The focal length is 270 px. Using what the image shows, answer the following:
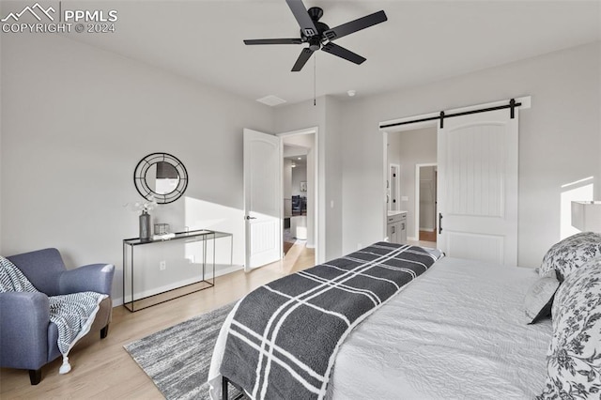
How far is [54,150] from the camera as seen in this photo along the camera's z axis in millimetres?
2660

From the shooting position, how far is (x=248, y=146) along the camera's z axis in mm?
4320

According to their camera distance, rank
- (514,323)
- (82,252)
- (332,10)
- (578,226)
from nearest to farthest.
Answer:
(514,323) → (578,226) → (332,10) → (82,252)

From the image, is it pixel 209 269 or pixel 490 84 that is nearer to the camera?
pixel 490 84

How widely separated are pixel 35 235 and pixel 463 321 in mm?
3476

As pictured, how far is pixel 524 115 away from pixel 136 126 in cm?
453

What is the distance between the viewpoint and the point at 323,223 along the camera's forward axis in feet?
13.9

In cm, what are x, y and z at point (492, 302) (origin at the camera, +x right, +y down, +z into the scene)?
(108, 58, 155)

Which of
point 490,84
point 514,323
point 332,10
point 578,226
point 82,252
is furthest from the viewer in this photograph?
point 490,84

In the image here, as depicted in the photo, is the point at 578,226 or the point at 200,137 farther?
the point at 200,137

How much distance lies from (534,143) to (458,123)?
83 cm

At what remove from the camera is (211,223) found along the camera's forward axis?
13.2ft

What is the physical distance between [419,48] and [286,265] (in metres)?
3.63

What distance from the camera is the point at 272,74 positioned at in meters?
3.58

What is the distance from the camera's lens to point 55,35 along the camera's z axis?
2.67 m

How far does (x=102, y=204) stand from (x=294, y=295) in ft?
8.53

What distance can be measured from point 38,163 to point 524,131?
5.11 m

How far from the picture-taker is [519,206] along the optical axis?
10.6 feet

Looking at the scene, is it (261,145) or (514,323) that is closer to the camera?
(514,323)

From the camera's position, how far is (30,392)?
1785 mm

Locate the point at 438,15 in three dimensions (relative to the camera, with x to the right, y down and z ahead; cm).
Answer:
(119, -160, 238)

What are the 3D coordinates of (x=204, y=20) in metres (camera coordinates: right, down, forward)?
(-0.85, -1.60, 2.44)

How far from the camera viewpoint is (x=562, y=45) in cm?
287
